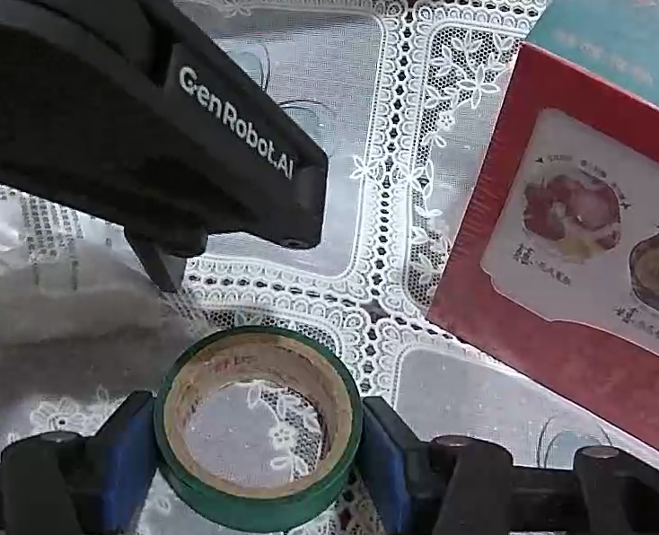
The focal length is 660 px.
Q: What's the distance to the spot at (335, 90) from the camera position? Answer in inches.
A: 9.3
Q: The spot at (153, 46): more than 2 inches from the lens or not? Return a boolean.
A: true
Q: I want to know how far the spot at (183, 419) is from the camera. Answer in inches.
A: 6.0
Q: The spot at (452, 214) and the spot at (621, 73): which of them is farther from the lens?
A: spot at (452, 214)
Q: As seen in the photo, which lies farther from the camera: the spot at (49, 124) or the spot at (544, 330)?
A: spot at (544, 330)
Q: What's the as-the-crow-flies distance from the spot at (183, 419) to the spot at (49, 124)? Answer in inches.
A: 3.3
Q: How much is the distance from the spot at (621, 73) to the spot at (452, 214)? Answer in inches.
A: 4.2
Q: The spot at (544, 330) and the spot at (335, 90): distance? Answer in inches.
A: 4.6
